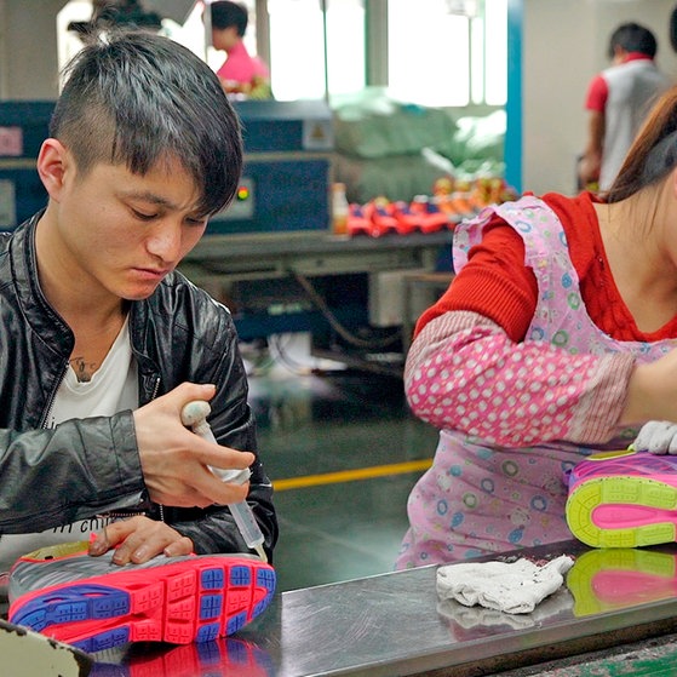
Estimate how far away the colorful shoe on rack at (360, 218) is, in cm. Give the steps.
Endpoints: (355, 204), (355, 236)
Real span ≈ 14.2 cm
Span in the image = 236 − 204 = 32 px
Focal length ≈ 1180 px
Depth = focal length × real span / span in the image = 1180 × 14.2 / 32 = 523.6 cm
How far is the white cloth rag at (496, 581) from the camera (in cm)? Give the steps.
Endpoints: (436, 574), (573, 566)
Real span ≈ 14.4 cm
Span in the image = √((573 − 436)² + (574 − 566)²) = 137 px
Depth = focal length × real span / span in the image = 1180 × 14.4 / 137 = 124.0 cm
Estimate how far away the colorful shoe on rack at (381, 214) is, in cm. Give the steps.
Endpoints: (378, 197), (385, 235)
Real span ≈ 17.1 cm
Span in the image = √((385 − 378)² + (235 − 197)²) = 39 px
Depth = focal length × real span / span in the image = 1180 × 17.1 / 39 = 517.4 cm
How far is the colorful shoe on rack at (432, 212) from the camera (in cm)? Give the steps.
Endpoints: (421, 196), (436, 232)
Real span ≈ 18.1 cm
Span in the image = √((436 − 421)² + (232 − 196)²) = 39 px
Depth = focal length × real span / span in the image = 1180 × 18.1 / 39 = 547.6 cm
